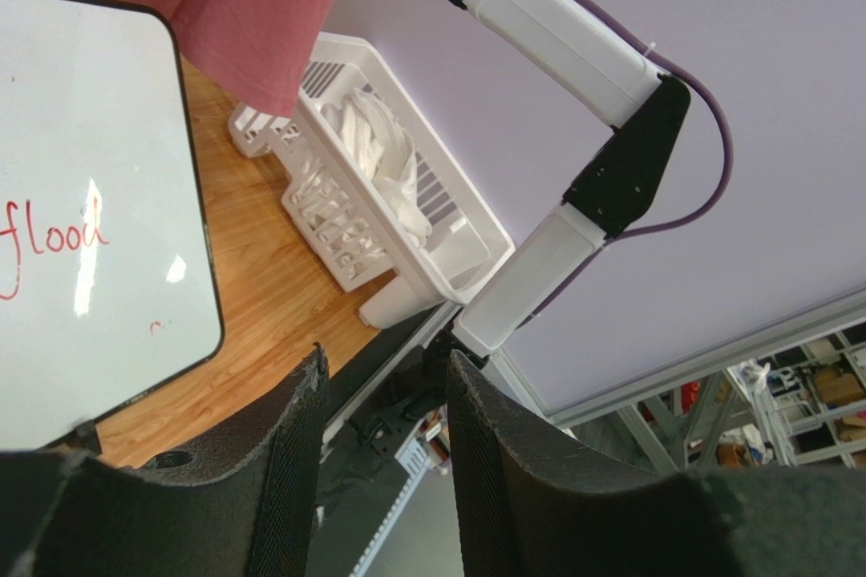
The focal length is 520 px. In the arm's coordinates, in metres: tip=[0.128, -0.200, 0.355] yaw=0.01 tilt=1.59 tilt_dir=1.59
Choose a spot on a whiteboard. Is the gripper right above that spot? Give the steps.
Whiteboard: at (31, 325)
Going straight down, the gripper lands at: (39, 573)
Gap right in the picture ≈ -0.078 m
Gap up in the picture ≈ 0.125 m
Picture right, in the arm's axes = (cos(yaw), sin(yaw)) = (cos(0.01), sin(0.01)) = (1.000, 0.010)
Picture up, in the arm's axes = (-sin(yaw), cos(yaw)) = (-0.010, 1.000)
Move = gap right × picture right + gap up × picture up = -0.078 × (1.000, 0.010) + 0.125 × (-0.010, 1.000) = (-0.079, 0.124) m
Target = tip + move = (0.128, -0.200) + (-0.079, 0.124) = (0.049, -0.076) m
Distance to move = √((-0.079)² + 0.124²) = 0.147 m
Lined up (within 0.02 m)? 0.147 ≥ 0.02, so no
